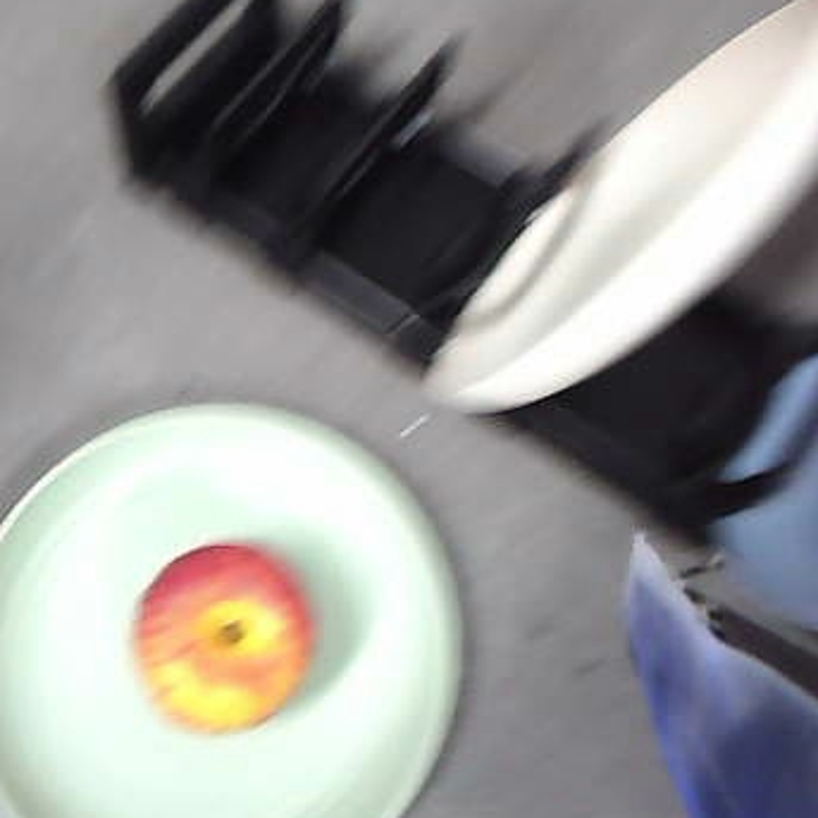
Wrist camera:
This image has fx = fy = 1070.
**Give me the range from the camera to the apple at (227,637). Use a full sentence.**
The apple at (227,637) has a depth from the camera of 15.6 in.

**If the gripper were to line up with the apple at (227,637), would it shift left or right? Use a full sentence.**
To bring the tool in line with the apple at (227,637), nudge it left.

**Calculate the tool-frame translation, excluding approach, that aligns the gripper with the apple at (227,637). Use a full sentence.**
The in-plane displacement from the gripper axis to the apple at (227,637) amounts to 0.5 in to the left and 6.2 in down.

